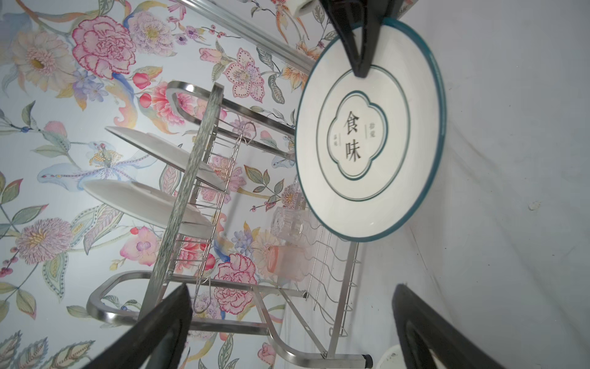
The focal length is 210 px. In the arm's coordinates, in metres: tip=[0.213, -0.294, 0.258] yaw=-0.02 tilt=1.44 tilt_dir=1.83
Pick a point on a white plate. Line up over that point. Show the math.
White plate: pixel (369, 133)
Going straight down, the gripper lands at: (556, 344)
Gap right in the image ≈ 0.025 m (as if seen from straight overhead; perspective puts the point's pixel left of the landing spot)
Gap up in the image ≈ 0.145 m
Image right, in the arm's axes = (cos(yaw), sin(yaw)) = (cos(-0.02), sin(-0.02)) = (1.000, -0.020)
Image up, in the arm's axes = (-sin(yaw), cos(yaw)) = (0.020, 1.000)
Move = gap right × image right + gap up × image up = 0.025 × (1.000, -0.020) + 0.145 × (0.020, 1.000) = (0.028, 0.144) m
Goal = tip + move = (0.213, -0.294) + (0.028, 0.144) = (0.241, -0.150) m
Distance to move = √(0.028² + 0.144²) = 0.147 m
Already lined up (within 0.02 m)? 0.147 ≥ 0.02, so no
